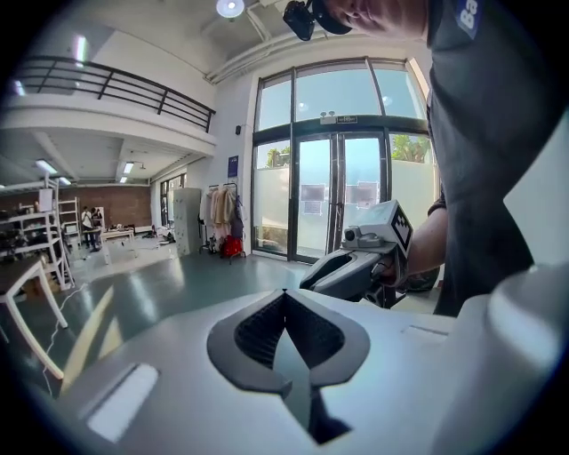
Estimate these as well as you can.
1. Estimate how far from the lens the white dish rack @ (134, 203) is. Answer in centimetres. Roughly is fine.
No white dish rack in view
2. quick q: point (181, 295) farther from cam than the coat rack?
No
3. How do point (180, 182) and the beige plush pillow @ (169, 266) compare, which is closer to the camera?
Not found
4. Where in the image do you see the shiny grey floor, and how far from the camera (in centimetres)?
(177, 292), 141 cm
